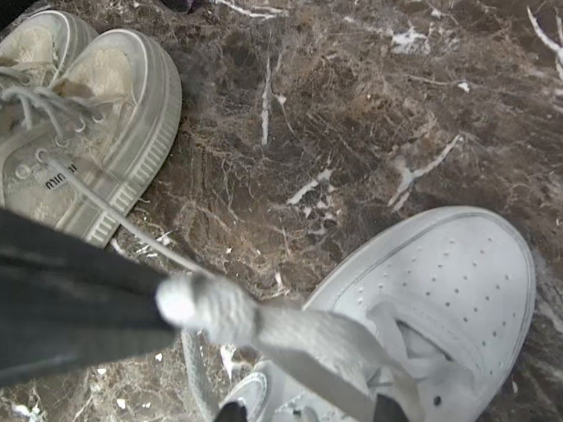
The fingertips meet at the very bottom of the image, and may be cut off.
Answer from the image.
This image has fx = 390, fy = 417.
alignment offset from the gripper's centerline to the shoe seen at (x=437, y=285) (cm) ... right by 6.1; down by 2.7
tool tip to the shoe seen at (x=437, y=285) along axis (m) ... 0.082
